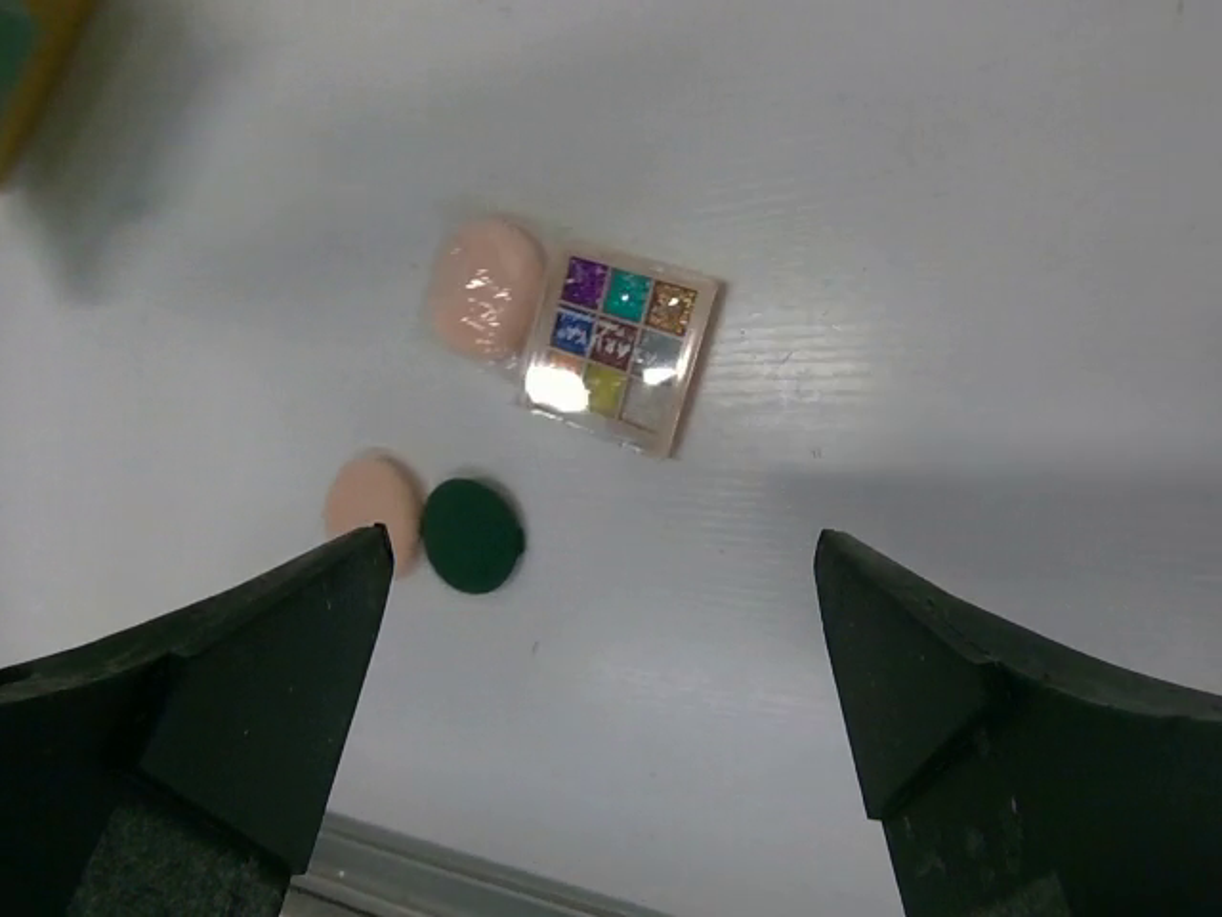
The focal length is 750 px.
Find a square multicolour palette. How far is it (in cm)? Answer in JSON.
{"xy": [621, 325], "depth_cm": 29.0}
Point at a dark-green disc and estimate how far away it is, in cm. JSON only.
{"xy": [472, 535], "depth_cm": 32.6}
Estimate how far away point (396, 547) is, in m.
0.348
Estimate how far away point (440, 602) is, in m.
0.347
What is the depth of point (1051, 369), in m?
0.231
